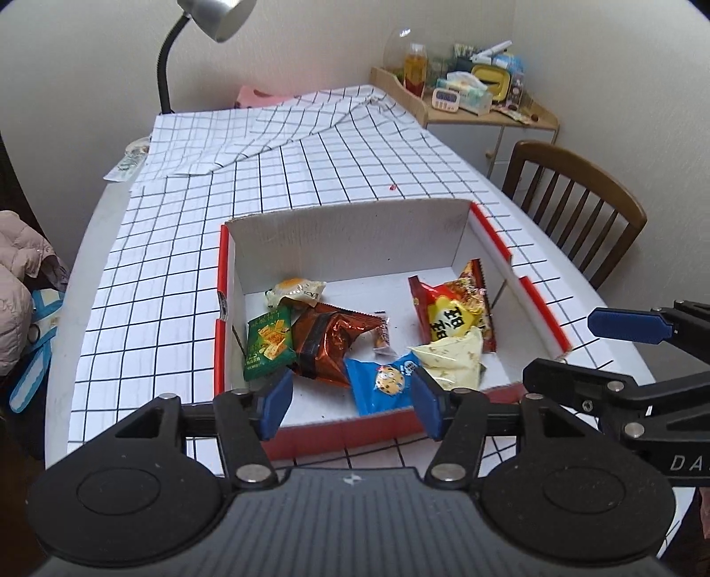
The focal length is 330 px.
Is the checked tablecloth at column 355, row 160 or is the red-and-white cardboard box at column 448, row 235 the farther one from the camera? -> checked tablecloth
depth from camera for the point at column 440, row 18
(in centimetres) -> 80.0
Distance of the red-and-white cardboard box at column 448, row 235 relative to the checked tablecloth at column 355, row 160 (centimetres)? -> 32.5
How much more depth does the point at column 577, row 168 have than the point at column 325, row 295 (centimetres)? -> 34.5
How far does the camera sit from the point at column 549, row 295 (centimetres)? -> 41.3
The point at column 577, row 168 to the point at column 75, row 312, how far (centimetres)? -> 117.2
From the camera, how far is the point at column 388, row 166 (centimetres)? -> 61.6
